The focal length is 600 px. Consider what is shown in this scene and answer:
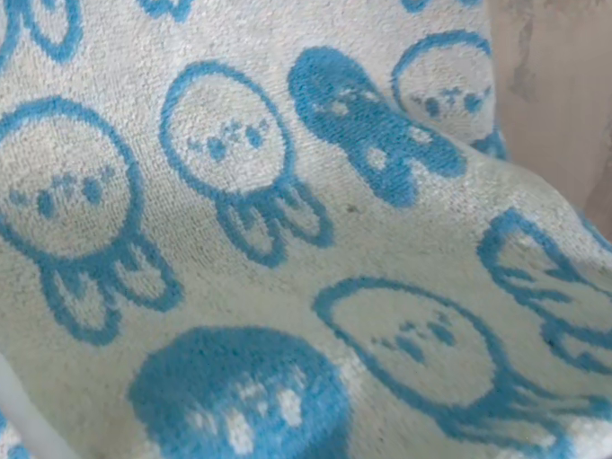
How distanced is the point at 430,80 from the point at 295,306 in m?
0.14

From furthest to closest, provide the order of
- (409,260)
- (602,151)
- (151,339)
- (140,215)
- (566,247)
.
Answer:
(602,151) > (566,247) > (409,260) > (140,215) > (151,339)

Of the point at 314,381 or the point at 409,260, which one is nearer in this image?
the point at 314,381

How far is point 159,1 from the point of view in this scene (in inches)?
7.07

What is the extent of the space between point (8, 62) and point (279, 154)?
0.10m

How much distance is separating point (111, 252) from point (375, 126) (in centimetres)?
11.3

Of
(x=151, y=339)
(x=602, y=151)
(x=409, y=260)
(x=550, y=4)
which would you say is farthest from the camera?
(x=602, y=151)

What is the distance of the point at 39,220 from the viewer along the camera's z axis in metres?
0.15

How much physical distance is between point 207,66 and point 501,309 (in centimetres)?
11.0

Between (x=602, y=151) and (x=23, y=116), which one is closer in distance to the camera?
(x=23, y=116)

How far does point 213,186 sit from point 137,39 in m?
0.05

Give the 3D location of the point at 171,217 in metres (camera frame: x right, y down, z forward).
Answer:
(-0.040, -0.003, 0.175)

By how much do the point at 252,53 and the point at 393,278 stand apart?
0.08 metres

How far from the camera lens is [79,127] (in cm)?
16.0

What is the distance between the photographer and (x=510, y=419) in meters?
0.17

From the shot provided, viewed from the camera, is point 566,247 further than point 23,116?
Yes

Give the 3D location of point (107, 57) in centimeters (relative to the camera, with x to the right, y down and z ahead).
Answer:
(-5.8, -4.8, 16.7)

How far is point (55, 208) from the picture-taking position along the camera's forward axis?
151mm

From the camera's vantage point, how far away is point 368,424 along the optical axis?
146mm

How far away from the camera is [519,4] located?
35.9 centimetres

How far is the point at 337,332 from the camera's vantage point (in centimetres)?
16.5

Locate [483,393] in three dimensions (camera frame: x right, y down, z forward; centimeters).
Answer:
(3.9, 3.6, 17.0)

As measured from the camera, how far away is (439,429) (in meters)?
0.15
